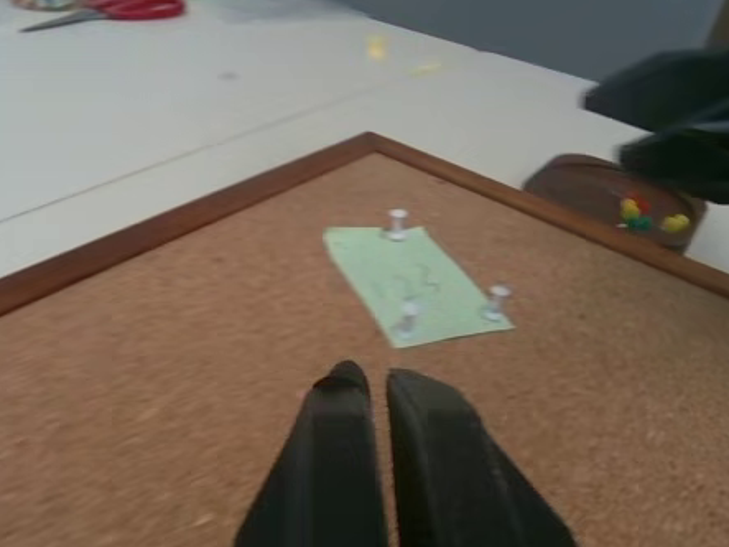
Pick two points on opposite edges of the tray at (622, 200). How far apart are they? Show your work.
Real span ≈ 9.0 cm
Edge pixels: (543, 165), (695, 232)
Span in the image = √((695 − 543)² + (232 − 165)²) = 166 px
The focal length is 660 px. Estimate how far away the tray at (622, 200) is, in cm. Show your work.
Depth = focal length × real span ÷ span in the image = 660 × 9.0 ÷ 166 = 35.8 cm
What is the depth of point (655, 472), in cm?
19.1
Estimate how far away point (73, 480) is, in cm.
16.9
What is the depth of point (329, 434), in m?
0.076
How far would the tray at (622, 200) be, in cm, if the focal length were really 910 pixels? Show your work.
Depth = focal length × real span ÷ span in the image = 910 × 9.0 ÷ 166 = 49.3 cm
